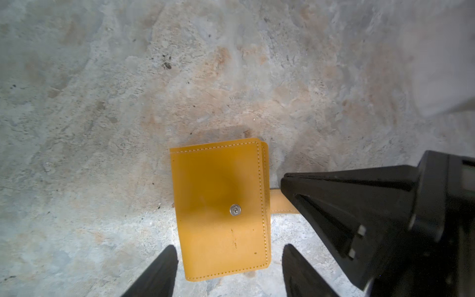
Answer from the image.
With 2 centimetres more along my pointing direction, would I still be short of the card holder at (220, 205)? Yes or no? yes
